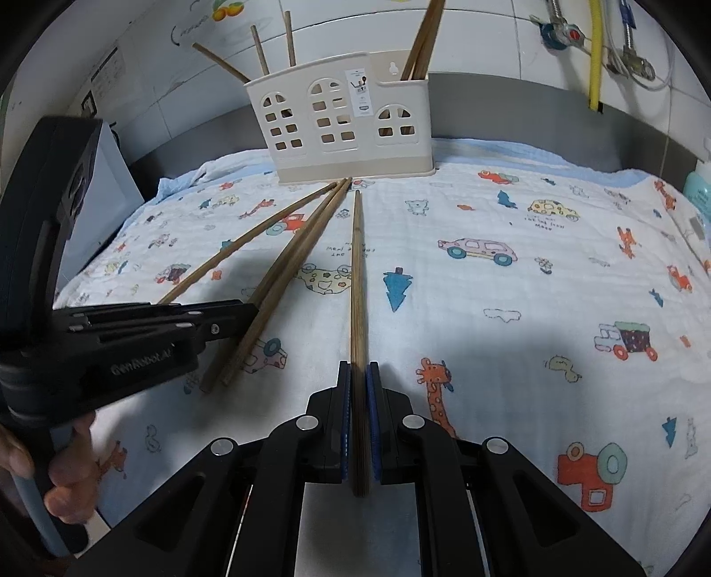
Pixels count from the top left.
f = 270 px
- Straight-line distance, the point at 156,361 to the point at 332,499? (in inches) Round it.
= 3
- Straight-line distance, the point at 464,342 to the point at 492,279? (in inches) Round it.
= 2
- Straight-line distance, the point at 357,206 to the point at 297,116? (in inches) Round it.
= 5
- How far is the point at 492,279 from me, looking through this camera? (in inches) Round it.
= 6
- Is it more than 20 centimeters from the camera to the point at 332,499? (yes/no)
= no
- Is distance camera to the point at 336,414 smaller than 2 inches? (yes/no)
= no
